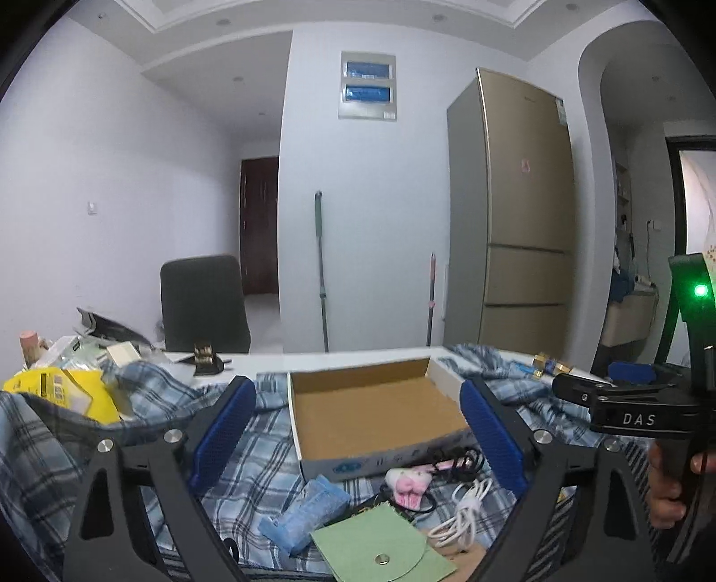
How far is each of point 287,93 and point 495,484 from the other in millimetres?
1813

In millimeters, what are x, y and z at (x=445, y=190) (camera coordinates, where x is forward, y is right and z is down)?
(1407, 492, -629)

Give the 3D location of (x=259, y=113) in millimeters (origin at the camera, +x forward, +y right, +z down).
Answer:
(2583, -1188, -2260)

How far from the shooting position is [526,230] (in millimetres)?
976

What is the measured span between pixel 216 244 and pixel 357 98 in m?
2.678

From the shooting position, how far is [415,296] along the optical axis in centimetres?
155.1

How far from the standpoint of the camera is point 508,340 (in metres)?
1.097

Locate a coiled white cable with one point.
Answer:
(466,511)

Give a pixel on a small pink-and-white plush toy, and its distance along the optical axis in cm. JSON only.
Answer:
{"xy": [410, 486], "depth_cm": 21.1}

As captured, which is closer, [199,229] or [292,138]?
[292,138]

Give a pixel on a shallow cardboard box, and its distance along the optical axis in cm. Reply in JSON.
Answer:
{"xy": [376, 412], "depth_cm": 36.8}

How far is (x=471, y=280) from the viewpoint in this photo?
46.88 inches

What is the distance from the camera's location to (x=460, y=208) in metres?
1.269

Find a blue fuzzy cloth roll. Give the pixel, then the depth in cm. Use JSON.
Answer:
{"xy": [309, 511], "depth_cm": 18.0}

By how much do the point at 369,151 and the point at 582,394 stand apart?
1502mm

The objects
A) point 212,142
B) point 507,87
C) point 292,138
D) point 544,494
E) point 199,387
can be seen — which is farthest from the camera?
point 212,142

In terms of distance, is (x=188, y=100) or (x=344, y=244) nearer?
(x=344, y=244)

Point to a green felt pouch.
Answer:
(381, 546)

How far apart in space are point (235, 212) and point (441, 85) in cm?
343.0

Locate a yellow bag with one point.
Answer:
[58, 390]

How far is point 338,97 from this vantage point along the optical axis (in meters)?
1.248

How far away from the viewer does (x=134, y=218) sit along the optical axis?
151.3 cm

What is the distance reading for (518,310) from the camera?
1.064 m
